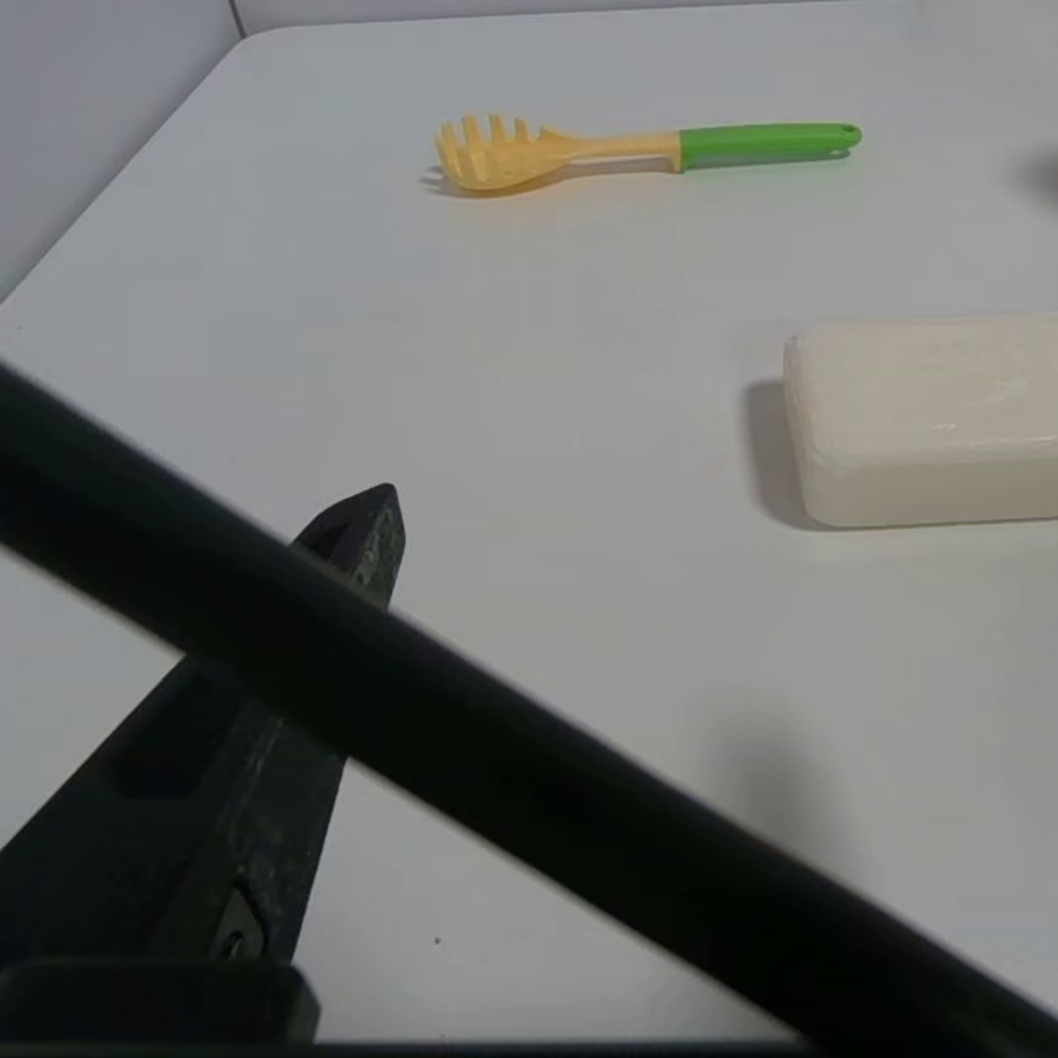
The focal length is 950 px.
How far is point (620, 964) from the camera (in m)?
0.168
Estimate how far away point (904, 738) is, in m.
0.199
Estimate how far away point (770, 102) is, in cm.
44.7
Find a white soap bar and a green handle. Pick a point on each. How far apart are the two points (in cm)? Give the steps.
White soap bar: pixel (964, 416), depth ~ 23.3 cm
Green handle: pixel (716, 144), depth ~ 38.6 cm
Gap across the image ~ 14.1 cm
Depth gap = 38.6 - 23.3 = 15.3 cm
Total distance = sqrt(gap across the image**2 + depth gap**2) = sqrt(14.1**2 + 15.3**2) = 20.8 cm
